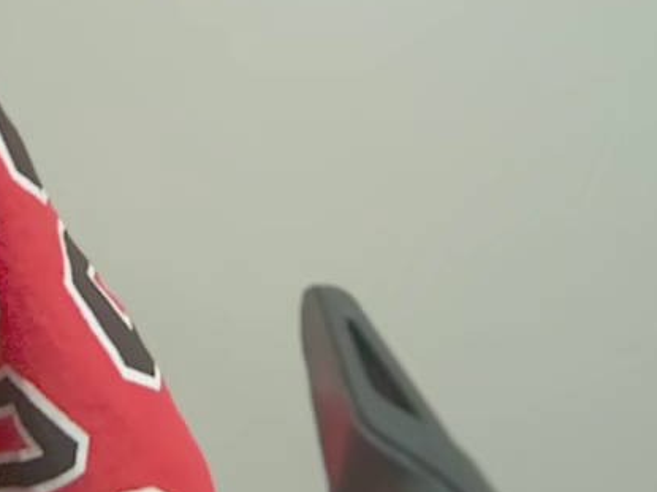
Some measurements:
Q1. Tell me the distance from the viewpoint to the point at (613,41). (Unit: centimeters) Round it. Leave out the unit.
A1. 56

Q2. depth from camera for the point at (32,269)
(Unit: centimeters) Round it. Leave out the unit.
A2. 12

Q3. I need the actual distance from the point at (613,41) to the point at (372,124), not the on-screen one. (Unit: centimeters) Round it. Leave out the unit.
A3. 17

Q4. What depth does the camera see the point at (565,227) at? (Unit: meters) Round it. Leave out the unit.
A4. 0.59

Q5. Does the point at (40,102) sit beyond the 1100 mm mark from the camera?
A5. No

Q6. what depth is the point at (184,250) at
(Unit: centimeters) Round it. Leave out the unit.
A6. 67

